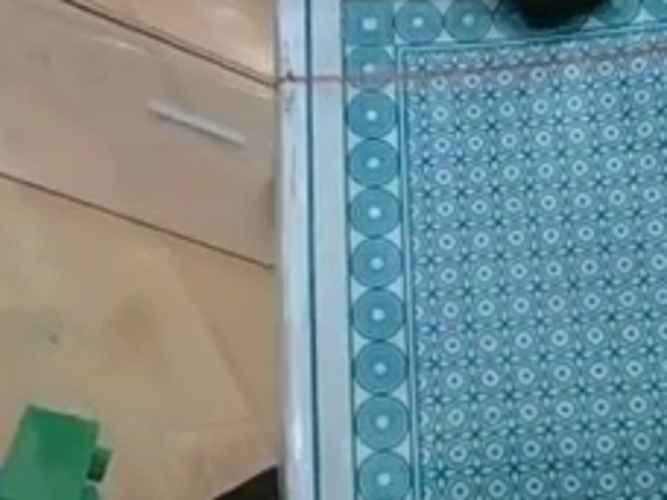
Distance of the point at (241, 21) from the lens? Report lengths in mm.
579
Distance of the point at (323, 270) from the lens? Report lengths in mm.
100
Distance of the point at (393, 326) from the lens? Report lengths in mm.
96
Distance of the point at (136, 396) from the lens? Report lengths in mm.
324
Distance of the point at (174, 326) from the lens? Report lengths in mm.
357
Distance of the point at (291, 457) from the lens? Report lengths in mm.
95
